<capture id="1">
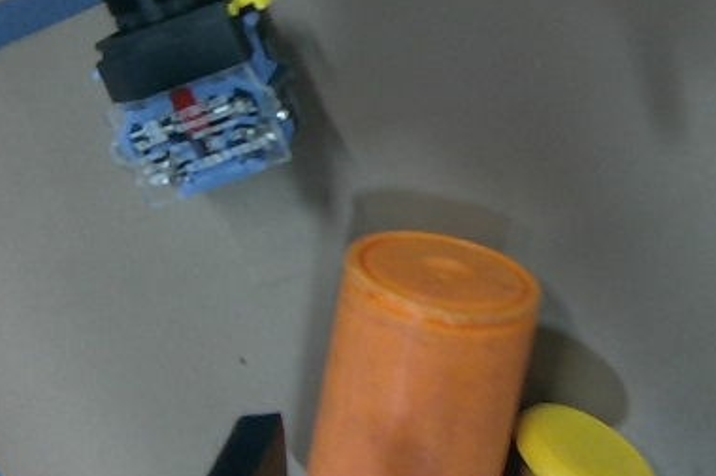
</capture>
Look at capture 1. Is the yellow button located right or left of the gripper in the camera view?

right

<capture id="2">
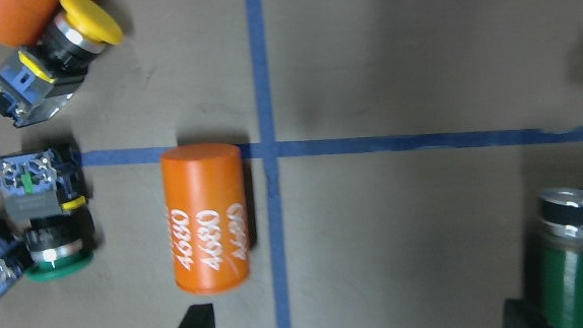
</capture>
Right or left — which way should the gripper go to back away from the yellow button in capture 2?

right

